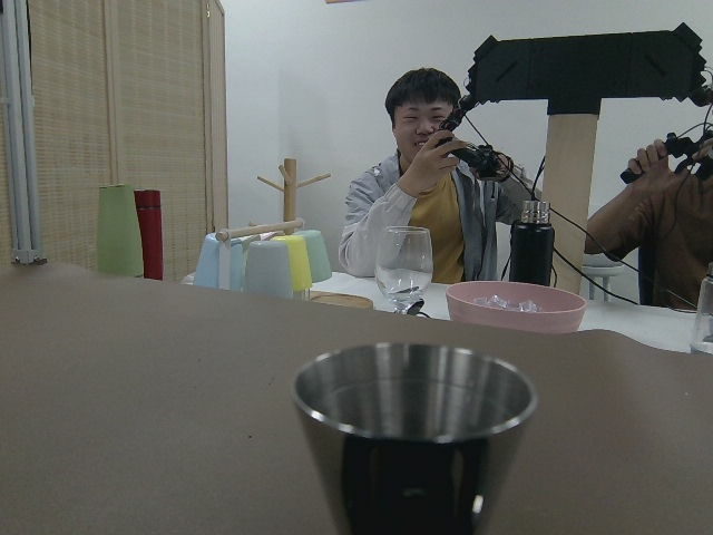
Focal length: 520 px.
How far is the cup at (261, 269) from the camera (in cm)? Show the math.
Real span ≈ 6.4 cm
Opposite edges: (245, 269), (290, 269)
Span in pixels = 290 − 245 = 45 px
Distance from the camera = focal length × real span / span in pixels = 520 × 6.4 / 45 = 74.0 cm
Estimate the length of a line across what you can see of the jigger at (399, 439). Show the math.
Real span ≈ 8.3 cm
Opposite edges: (306, 439), (519, 439)
Span in pixels = 519 − 306 = 213 px
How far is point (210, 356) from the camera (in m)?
0.45
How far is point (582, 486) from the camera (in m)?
0.28
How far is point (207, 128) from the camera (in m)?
1.94
